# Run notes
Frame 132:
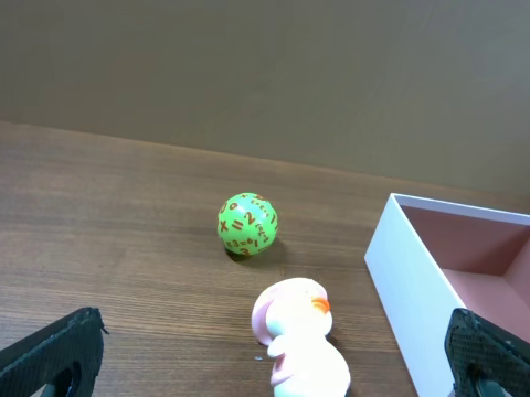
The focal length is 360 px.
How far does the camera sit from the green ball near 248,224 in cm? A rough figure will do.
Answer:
35
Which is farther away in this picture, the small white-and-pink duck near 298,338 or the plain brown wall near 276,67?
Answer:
plain brown wall
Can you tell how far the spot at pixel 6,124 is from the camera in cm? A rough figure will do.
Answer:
55
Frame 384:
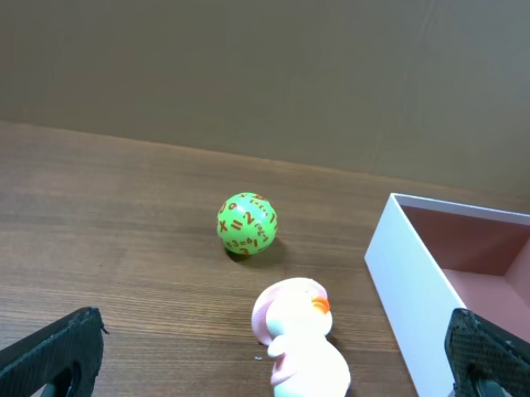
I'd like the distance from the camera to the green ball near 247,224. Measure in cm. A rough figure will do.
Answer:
35
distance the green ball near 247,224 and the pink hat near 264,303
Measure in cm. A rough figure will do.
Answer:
9
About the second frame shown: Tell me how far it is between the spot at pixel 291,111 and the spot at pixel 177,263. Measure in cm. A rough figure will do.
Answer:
33
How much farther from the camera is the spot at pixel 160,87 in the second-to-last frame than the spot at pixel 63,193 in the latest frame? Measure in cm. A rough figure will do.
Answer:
13
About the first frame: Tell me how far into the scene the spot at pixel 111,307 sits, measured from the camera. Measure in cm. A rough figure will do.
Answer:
30
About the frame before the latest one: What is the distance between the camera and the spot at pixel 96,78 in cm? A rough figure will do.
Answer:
54
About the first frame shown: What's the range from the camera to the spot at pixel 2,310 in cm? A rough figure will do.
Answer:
28
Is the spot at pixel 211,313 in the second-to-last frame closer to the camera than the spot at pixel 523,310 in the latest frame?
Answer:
Yes
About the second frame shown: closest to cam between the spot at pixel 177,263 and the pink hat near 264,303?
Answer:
pink hat near 264,303
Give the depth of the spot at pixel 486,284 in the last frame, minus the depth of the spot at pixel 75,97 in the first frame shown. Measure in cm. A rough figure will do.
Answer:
-13
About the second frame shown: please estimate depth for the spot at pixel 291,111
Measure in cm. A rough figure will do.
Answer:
58
